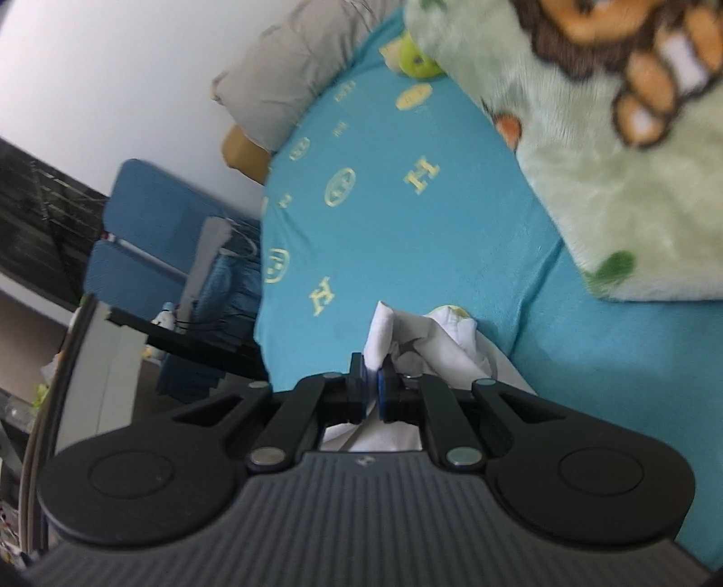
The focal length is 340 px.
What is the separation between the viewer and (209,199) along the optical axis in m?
1.23

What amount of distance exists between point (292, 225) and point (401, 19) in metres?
0.65

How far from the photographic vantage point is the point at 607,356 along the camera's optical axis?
0.545 ft

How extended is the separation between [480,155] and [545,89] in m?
0.14

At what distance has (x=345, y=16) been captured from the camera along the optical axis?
0.75 meters

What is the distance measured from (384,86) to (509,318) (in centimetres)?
58.8

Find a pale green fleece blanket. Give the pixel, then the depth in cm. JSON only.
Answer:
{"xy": [588, 149], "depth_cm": 18.3}

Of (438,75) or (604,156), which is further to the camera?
(438,75)

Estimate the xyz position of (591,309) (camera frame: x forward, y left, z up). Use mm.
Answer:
(186, -149, -19)

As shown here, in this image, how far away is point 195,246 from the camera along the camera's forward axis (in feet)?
4.19

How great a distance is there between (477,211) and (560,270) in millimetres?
110

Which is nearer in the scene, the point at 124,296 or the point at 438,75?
the point at 438,75

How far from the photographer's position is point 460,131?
37.2 centimetres

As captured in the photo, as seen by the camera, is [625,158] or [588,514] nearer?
[588,514]

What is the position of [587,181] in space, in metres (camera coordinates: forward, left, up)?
(0.181, -0.146, 0.066)

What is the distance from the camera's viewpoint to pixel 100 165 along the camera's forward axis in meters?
1.00

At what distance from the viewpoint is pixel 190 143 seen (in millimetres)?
1079

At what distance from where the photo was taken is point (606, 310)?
0.18m
